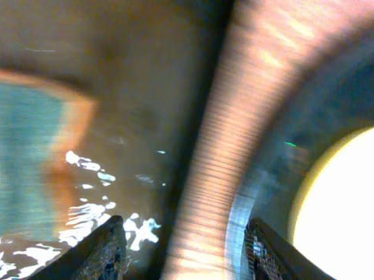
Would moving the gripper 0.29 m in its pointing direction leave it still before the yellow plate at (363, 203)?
No
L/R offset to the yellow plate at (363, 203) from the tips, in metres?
right 0.180
